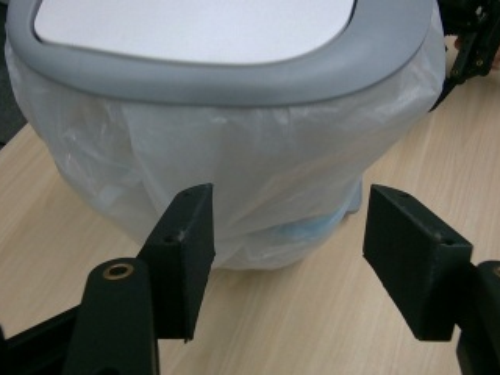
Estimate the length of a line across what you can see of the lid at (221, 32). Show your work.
Physical size ≈ 13.3 cm
Edge pixels: (36, 32), (339, 32)
Size in pixels = 339 − 36 = 303 px
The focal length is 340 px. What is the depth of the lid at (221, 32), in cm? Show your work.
Depth = focal length × physical size ÷ size in pixels = 340 × 13.3 ÷ 303 = 14.9 cm
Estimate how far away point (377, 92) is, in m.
0.147
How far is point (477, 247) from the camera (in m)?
0.348
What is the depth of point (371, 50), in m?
0.142
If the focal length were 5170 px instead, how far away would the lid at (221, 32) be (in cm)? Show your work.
Depth = focal length × physical size ÷ size in pixels = 5170 × 13.3 ÷ 303 = 226.9 cm
